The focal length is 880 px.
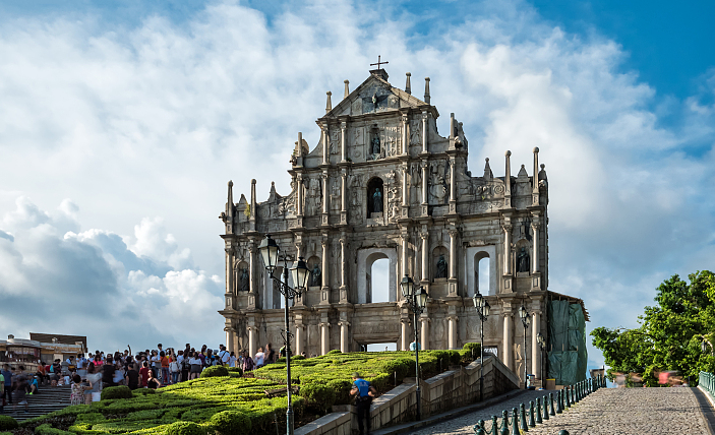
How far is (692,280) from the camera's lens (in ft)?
198

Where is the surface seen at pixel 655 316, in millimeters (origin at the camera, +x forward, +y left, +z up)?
(60214, -20607, -6857)

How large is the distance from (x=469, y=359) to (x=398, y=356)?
3.05 metres

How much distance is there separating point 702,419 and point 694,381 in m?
36.8

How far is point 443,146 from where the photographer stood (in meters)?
47.9

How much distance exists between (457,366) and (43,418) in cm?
1600

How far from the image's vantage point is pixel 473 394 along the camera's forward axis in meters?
32.4

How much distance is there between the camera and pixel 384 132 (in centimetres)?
4954

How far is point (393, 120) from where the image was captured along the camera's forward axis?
162 feet

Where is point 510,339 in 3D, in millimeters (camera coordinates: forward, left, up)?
(45094, -7877, -6326)

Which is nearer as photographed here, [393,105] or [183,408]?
[183,408]

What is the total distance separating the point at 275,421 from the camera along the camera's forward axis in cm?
2079

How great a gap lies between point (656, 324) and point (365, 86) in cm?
2630

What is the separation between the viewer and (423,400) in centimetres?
2735

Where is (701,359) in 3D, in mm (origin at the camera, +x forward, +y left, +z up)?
(55143, -21783, -8990)

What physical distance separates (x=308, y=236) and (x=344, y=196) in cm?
316

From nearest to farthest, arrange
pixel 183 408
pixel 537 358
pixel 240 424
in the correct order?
pixel 240 424 < pixel 183 408 < pixel 537 358

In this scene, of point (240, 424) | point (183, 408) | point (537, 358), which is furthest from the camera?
point (537, 358)

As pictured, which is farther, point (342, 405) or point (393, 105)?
point (393, 105)

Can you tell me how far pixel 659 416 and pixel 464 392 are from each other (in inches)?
346

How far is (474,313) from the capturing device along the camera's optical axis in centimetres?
4605

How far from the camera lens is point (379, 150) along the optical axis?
49587 mm

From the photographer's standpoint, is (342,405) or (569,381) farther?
(569,381)
